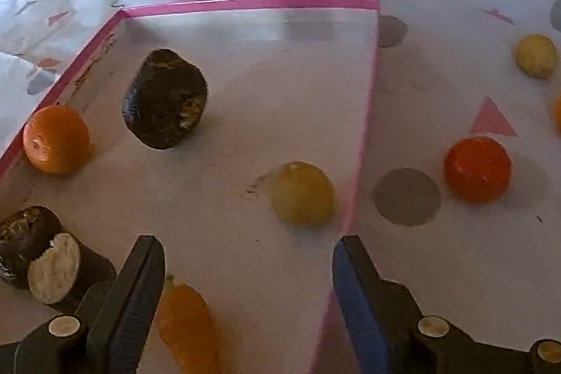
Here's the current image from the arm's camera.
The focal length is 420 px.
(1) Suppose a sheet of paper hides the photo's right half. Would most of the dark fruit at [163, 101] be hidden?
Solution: No.
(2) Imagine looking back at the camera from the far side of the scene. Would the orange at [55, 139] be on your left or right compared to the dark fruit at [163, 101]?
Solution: Right.
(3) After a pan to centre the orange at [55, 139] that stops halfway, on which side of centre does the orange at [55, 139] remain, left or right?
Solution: Left.
